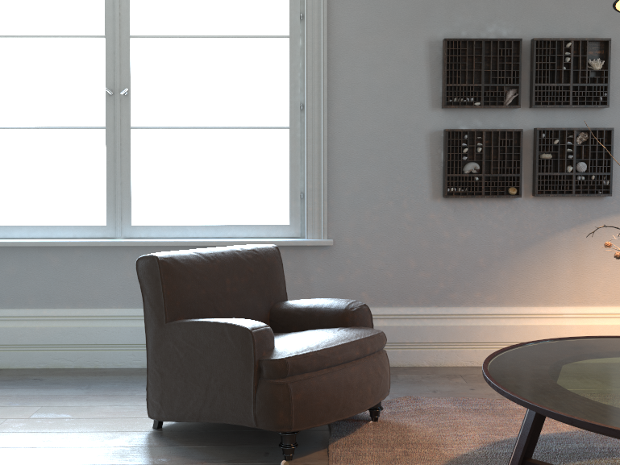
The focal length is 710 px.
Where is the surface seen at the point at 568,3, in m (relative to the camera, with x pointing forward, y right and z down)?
(4.31, 1.58, -1.40)

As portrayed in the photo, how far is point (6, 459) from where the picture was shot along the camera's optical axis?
290cm

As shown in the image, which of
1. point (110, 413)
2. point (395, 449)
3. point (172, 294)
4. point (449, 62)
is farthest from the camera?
point (449, 62)

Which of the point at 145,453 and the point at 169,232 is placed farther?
the point at 169,232

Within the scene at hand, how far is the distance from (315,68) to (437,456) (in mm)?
2394

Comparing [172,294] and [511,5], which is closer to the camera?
[172,294]

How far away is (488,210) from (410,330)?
876 millimetres

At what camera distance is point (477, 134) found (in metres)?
4.32

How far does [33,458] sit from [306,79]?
2550mm

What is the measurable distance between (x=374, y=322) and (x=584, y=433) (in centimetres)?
154

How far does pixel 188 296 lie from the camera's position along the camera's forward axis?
10.5 feet

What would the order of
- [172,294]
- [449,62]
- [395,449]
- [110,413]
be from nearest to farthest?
[395,449] < [172,294] < [110,413] < [449,62]

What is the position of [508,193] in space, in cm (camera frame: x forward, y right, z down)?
(437, 121, -24)

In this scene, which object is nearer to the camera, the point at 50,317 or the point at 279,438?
the point at 279,438

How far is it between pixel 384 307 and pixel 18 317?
2.23 m

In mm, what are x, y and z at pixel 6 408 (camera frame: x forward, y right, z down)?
(3554, -1496, 868)

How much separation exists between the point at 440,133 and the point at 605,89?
3.38 feet

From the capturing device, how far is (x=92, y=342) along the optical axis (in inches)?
171

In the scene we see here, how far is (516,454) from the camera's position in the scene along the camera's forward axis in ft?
8.57

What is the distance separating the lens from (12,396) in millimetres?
3760

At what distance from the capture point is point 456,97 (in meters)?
4.27

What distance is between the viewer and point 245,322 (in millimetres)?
2868

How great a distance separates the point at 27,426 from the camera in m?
3.29
